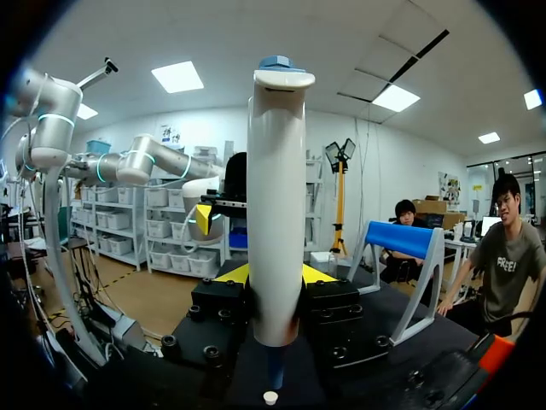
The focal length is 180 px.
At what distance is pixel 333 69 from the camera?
1.626 meters

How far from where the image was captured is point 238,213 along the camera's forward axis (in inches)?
11.41

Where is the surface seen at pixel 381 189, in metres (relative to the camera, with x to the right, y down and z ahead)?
(1.857, -0.193, 2.792)

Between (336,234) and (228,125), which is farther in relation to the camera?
(228,125)

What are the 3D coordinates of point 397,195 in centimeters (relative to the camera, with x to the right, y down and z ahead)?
(224.9, -9.2, 281.9)

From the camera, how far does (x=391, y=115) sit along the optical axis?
243.8 cm

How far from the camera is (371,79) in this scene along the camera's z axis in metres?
1.661

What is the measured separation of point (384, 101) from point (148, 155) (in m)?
2.891

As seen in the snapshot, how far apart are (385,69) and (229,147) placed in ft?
7.003

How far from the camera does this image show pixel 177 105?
237.3 centimetres

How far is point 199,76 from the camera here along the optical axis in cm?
175.0

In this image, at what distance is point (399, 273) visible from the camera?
1379 millimetres

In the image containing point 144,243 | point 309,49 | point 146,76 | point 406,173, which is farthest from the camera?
point 406,173

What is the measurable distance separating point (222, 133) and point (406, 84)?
2.803 metres

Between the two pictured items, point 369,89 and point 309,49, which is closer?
point 309,49

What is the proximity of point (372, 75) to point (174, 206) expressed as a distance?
9.762ft

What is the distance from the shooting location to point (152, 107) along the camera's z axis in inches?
89.25
